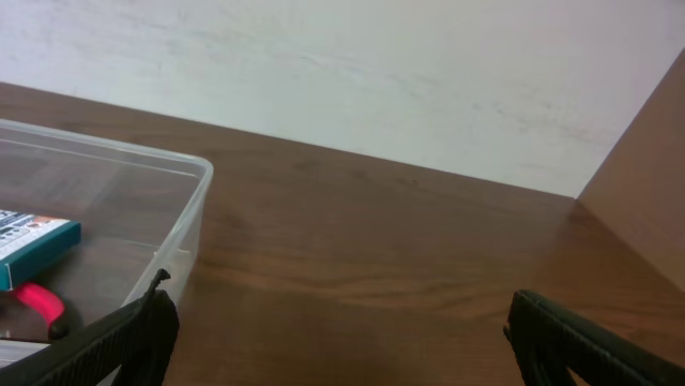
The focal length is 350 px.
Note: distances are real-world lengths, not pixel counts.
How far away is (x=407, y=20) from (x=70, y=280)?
1.691ft

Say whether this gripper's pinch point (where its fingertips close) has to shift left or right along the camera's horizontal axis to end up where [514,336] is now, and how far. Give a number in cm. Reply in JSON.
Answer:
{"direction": "right", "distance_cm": 4.7}

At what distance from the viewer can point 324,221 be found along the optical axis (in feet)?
1.412

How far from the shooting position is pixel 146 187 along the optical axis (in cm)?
29.7

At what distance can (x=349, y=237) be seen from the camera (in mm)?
414

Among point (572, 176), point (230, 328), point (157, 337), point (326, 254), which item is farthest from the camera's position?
point (572, 176)

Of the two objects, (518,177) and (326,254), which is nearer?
(326,254)

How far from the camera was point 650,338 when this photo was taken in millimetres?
383

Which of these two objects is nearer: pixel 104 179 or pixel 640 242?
pixel 104 179

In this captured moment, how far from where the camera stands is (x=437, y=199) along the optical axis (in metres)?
0.548

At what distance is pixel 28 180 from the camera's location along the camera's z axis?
0.297 meters

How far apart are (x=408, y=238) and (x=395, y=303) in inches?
4.61

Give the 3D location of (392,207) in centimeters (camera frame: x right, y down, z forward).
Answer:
(7.5, 2.3, 49.6)

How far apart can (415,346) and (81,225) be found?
328mm

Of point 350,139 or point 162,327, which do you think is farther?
point 350,139

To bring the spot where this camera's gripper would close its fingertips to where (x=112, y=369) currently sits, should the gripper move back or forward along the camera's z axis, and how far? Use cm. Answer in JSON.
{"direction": "back", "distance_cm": 2.5}

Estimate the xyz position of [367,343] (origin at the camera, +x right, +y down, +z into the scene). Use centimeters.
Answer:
(2.4, 12.9, 29.3)

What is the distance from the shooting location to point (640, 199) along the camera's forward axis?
0.570 m

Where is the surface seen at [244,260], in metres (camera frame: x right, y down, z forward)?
(-0.093, 0.067, 0.342)

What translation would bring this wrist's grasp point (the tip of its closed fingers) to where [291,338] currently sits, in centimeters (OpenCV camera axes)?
(-3.8, 8.4, 18.6)

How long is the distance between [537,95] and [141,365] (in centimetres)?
66.2

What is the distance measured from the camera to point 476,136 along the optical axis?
0.617 m

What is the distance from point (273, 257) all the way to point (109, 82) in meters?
0.430

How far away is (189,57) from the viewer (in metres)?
0.533

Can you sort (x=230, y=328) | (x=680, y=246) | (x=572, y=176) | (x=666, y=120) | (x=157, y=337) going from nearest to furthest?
(x=157, y=337) → (x=230, y=328) → (x=680, y=246) → (x=666, y=120) → (x=572, y=176)

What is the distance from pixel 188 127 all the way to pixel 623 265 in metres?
0.698

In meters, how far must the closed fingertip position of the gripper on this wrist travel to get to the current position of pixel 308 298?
0.236
